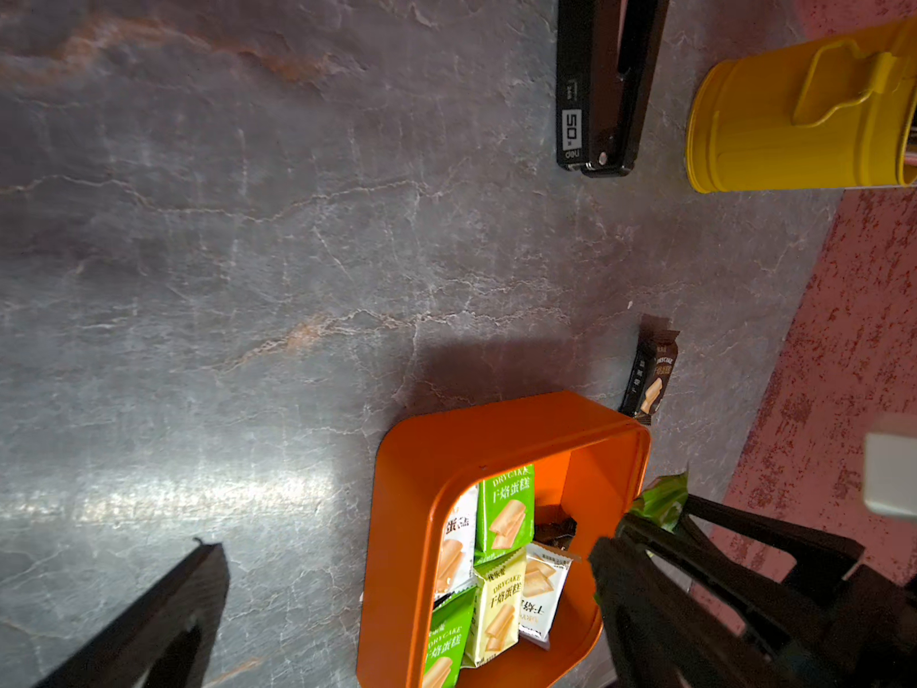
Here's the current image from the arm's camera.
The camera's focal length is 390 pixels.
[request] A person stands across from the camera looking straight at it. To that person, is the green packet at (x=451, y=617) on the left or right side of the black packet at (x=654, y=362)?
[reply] Right.
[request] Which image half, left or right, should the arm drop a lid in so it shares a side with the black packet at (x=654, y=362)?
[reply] Right.
